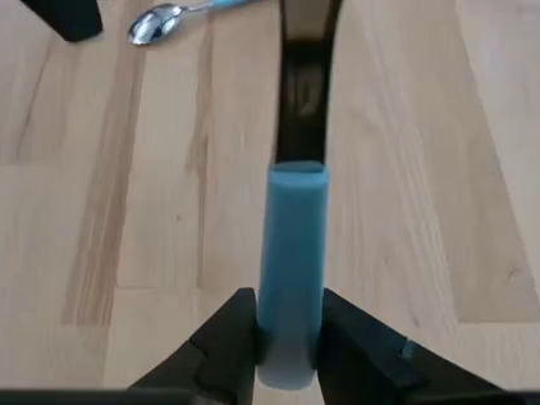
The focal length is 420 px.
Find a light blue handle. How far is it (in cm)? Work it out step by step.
Pixel: (292, 283)
Endpoints: (261, 273), (323, 276)
Size in the image = √((323 - 261)² + (276 - 273)²) = 62 px
True size ≈ 1.2 cm
Distance = focal length × true size / size in the image = 420 × 1.2 / 62 = 8.1 cm
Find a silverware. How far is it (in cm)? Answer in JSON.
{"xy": [155, 24], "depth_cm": 29.9}
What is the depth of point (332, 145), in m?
0.264
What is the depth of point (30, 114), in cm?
27.1
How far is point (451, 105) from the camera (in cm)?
27.8
